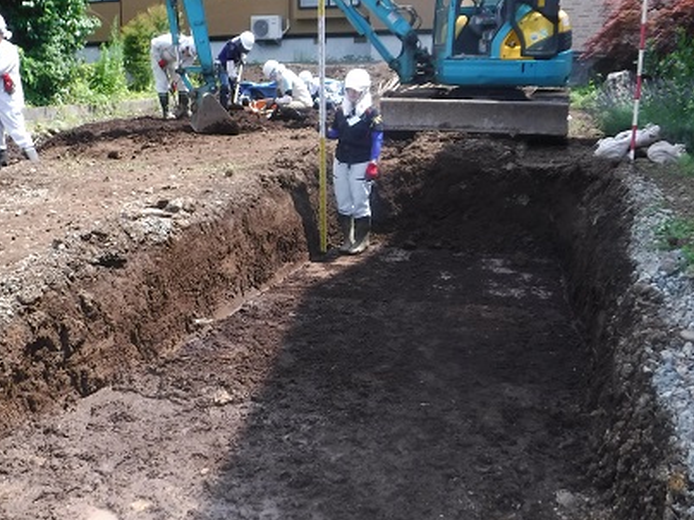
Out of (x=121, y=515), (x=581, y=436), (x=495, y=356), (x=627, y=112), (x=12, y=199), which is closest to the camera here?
(x=121, y=515)

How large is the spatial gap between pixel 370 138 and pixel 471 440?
4511mm

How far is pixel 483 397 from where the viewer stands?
239 inches

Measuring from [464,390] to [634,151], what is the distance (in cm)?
435

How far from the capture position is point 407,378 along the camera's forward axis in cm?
636

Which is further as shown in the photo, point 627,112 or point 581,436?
point 627,112

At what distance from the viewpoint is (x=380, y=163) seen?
10.8 metres

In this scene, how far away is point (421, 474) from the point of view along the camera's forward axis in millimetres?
5015

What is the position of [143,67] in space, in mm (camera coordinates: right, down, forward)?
(-4791, -4515, 19893)

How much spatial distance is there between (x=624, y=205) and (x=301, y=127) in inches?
275

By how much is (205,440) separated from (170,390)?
0.80m

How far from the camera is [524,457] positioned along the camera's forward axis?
5.24 metres

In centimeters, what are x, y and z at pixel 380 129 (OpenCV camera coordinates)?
(35, -139, 921)

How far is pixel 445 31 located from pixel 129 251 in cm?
661

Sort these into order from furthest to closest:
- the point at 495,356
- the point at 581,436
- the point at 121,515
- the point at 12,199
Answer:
the point at 12,199 → the point at 495,356 → the point at 581,436 → the point at 121,515

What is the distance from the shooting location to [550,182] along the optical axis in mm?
10046

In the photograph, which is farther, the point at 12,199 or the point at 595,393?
the point at 12,199

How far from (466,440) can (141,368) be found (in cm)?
258

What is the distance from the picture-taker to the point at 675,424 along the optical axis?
420cm

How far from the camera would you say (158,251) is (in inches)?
272

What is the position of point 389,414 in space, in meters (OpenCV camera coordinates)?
(0.29, 1.06, 5.79)

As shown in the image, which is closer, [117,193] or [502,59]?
[117,193]

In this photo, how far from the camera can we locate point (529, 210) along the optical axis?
10143 mm
